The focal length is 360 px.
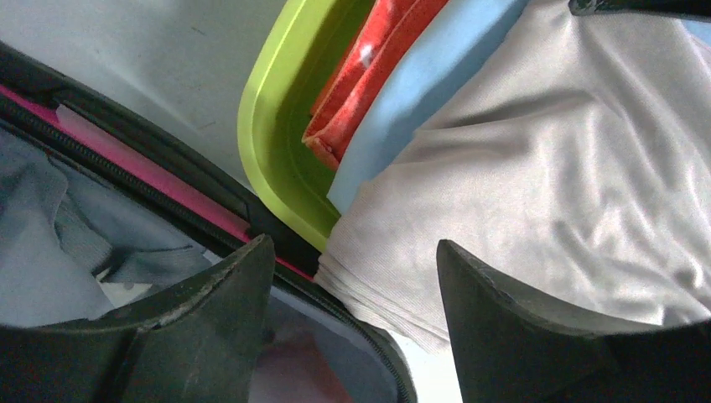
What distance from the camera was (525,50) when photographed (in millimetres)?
191

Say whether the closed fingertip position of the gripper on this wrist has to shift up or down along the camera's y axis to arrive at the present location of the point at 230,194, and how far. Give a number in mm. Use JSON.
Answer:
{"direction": "up", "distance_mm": 22}

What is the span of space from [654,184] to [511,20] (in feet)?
0.404

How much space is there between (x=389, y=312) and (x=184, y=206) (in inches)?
4.42

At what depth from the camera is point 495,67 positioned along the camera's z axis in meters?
0.194

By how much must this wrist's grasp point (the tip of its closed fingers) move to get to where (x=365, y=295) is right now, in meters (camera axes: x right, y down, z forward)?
(0.006, 0.028, 0.028)

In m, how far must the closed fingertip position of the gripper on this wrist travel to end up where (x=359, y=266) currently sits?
0.029

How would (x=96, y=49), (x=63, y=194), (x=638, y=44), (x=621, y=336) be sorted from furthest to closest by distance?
(x=96, y=49), (x=63, y=194), (x=638, y=44), (x=621, y=336)

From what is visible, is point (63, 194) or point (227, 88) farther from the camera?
point (227, 88)

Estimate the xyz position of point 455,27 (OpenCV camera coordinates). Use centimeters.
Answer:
(5.4, -9.6, 19.6)

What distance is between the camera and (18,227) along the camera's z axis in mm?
237

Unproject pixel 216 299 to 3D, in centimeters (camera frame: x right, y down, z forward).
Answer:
(-3.5, 2.4, 9.0)

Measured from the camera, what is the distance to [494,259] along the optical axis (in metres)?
0.199

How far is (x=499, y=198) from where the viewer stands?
0.632ft

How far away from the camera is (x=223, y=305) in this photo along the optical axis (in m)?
0.095

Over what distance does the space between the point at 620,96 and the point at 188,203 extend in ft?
0.785

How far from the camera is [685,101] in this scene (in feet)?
0.650

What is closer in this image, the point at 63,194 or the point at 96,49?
the point at 63,194

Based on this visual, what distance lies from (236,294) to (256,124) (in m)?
0.120

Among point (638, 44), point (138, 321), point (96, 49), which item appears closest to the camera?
point (138, 321)

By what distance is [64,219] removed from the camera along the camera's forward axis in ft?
0.781

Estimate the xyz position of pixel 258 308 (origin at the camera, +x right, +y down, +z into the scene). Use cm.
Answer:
(-3.5, 3.7, 12.7)

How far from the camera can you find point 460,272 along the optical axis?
0.115 meters

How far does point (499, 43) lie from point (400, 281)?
0.141m

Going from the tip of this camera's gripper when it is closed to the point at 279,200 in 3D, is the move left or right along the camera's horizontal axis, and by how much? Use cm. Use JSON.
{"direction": "left", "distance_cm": 4.1}

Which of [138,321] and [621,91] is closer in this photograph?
[138,321]

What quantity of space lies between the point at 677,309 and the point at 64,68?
0.430 metres
